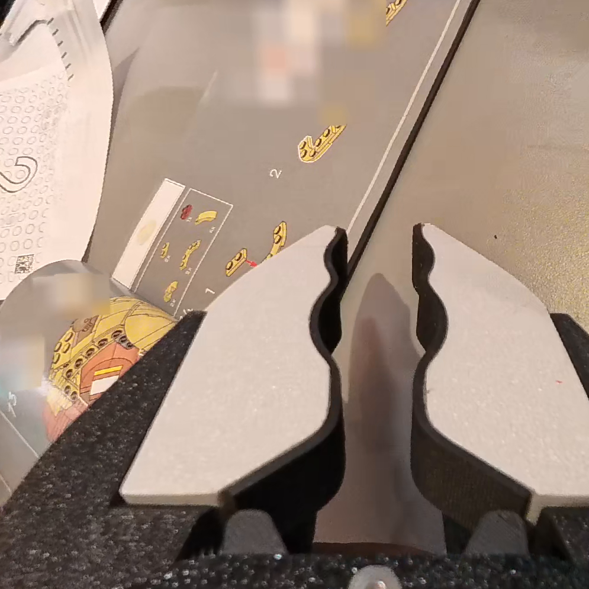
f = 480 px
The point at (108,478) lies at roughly 3 in from the camera.
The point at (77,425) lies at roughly 3 in from the camera.
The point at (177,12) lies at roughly 11 in from the camera.
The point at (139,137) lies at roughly 11 in from the camera.
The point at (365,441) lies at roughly 6 in from the camera.
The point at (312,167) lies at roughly 7 in from the camera.
